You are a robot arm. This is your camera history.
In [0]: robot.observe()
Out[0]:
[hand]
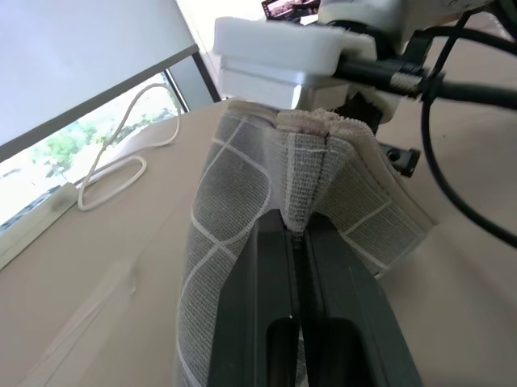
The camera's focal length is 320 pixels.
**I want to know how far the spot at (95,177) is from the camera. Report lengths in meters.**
0.548 metres

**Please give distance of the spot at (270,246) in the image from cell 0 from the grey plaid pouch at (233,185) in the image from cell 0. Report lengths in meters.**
0.053 metres

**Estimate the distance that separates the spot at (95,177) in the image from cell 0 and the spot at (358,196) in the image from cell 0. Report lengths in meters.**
0.547 metres

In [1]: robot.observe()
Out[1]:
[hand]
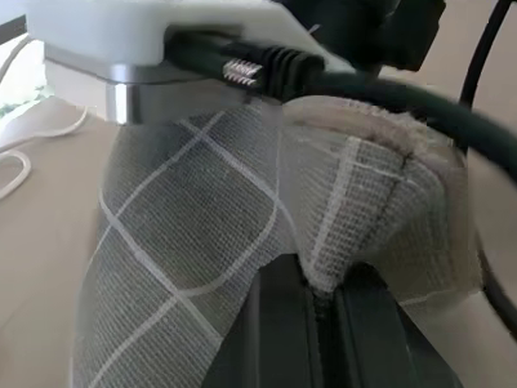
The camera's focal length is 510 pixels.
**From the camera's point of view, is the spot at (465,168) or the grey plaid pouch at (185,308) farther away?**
The grey plaid pouch at (185,308)

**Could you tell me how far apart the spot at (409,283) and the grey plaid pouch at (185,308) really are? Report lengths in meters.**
0.046 metres

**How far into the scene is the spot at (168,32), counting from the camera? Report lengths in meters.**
0.106 metres

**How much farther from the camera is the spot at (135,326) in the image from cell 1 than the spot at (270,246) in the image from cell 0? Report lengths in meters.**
0.034 metres

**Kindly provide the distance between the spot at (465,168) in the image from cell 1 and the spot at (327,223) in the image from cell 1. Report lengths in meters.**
0.025 metres

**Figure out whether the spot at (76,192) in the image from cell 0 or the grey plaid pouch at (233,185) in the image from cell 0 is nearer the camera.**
The grey plaid pouch at (233,185) in the image from cell 0

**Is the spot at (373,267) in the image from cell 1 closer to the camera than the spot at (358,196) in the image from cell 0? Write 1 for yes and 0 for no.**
1

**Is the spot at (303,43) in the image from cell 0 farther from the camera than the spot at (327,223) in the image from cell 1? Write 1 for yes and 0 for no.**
1

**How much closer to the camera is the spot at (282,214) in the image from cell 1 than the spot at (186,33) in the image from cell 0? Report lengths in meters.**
1.129 metres

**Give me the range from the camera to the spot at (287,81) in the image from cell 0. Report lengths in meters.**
0.112 metres

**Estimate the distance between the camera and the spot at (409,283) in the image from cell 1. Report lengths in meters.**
0.096 metres

